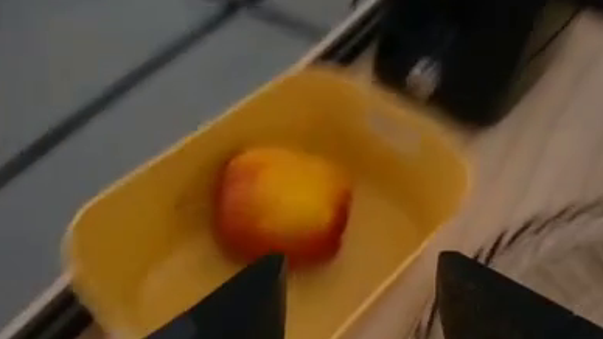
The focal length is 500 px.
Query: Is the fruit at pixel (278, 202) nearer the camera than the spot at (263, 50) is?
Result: yep
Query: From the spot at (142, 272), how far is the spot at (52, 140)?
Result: I get 1354 millimetres.
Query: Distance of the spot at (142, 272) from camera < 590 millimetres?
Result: yep
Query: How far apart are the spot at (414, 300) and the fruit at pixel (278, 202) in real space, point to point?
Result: Somewhere around 110 millimetres.
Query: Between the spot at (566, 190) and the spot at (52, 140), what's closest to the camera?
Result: That's the spot at (566, 190).
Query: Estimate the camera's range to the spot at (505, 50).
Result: The spot at (505, 50) sits about 363 millimetres away.
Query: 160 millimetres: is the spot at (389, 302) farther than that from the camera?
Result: yep
